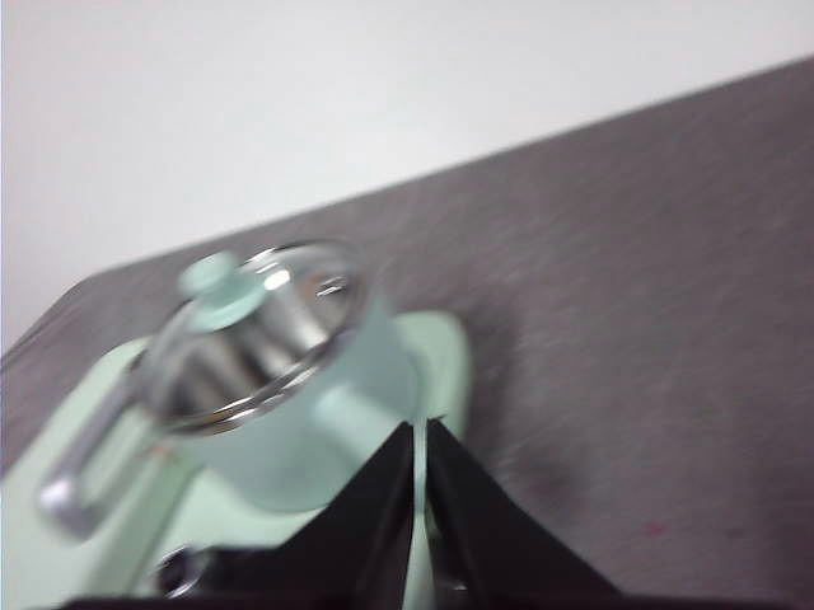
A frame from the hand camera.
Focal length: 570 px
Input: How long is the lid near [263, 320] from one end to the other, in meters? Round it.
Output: 0.15
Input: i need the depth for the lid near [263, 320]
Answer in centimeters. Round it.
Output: 36
